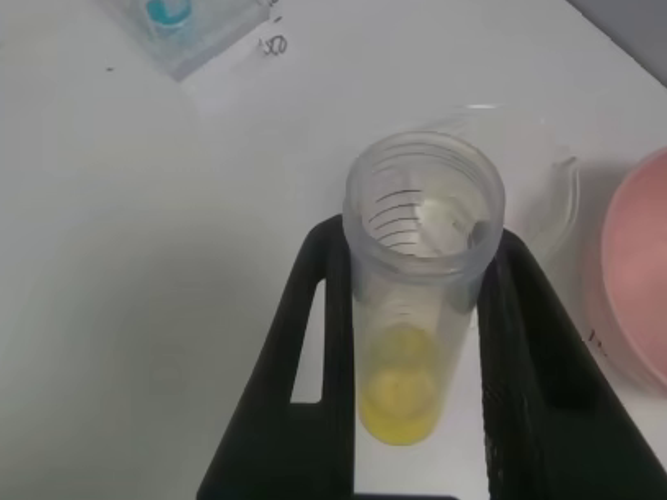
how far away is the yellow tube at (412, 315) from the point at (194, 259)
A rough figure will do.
23 cm
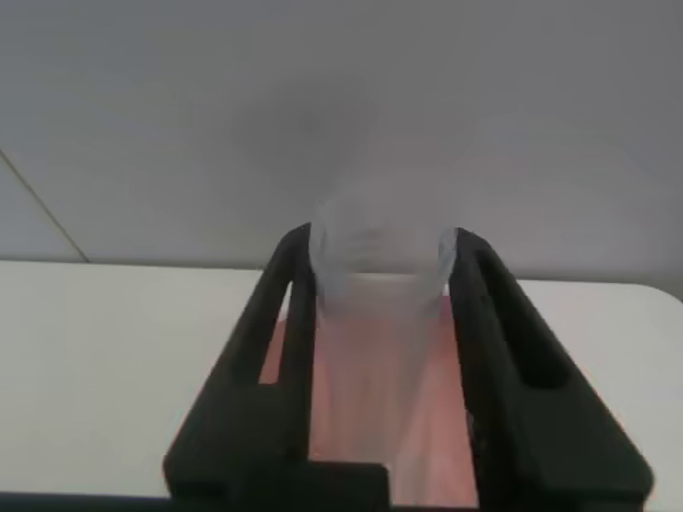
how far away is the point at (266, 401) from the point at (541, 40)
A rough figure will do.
17 cm
